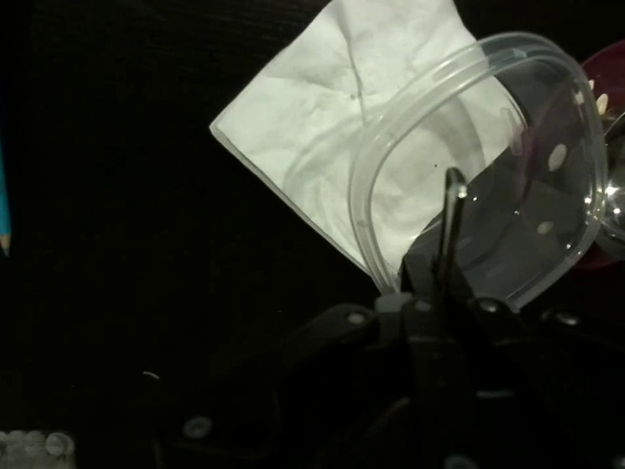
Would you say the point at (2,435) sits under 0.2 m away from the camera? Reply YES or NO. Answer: NO
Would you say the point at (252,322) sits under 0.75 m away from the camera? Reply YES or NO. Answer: YES
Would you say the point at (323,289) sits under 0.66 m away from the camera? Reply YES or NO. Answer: YES
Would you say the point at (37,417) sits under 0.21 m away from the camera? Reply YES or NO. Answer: NO
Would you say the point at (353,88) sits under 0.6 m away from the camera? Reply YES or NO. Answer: YES
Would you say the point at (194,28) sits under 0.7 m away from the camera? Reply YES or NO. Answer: YES
